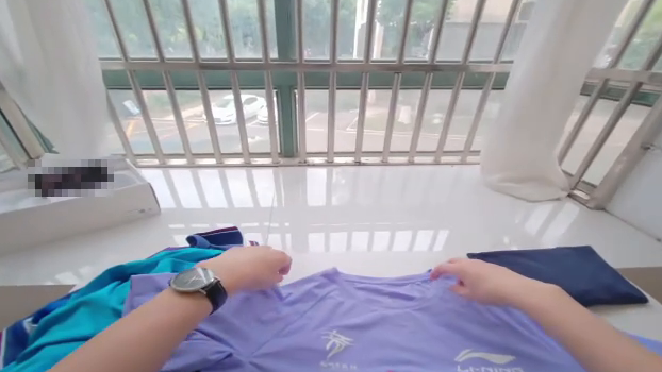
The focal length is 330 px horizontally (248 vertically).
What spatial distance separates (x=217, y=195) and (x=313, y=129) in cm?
53.3

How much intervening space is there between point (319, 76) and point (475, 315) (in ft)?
3.015

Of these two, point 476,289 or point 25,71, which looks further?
point 25,71

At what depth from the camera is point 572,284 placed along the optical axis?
1.632ft

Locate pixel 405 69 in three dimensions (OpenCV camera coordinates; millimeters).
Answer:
(224, -465, 1049)

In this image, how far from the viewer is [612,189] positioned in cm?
89.6

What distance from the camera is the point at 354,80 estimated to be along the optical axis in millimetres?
1046

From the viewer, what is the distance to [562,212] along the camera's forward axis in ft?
3.526

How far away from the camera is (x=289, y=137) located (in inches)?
47.23

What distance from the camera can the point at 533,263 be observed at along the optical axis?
21.37 inches

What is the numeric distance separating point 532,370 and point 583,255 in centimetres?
29.7

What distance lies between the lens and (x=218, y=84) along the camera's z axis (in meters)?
1.043

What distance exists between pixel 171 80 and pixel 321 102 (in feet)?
1.515

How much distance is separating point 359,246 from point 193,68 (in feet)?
3.691

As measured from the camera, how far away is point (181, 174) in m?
1.242

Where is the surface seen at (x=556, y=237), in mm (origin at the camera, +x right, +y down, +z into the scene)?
(736, 226, 1083)

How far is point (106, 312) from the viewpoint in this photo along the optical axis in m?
0.351

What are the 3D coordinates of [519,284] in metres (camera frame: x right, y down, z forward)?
(0.218, 0.151, 0.377)

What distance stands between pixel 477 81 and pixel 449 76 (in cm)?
9.7
